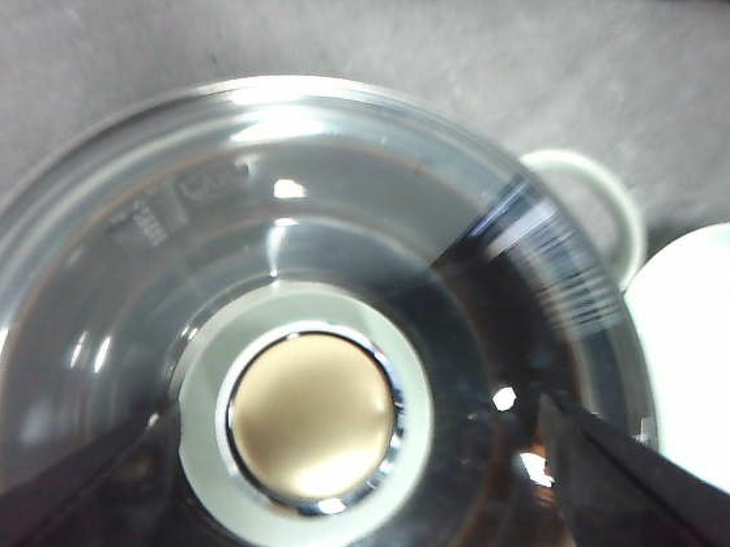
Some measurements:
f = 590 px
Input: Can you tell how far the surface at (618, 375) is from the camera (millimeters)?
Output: Around 216 millimeters.
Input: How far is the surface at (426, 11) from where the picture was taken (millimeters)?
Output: Around 403 millimeters.
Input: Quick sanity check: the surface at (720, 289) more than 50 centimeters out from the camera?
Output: No.
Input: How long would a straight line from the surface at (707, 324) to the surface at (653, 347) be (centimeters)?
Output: Around 4.1 centimeters.
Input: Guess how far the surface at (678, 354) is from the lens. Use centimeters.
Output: Around 36.6 centimeters.
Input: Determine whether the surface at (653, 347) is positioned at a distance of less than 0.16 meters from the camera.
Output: No.
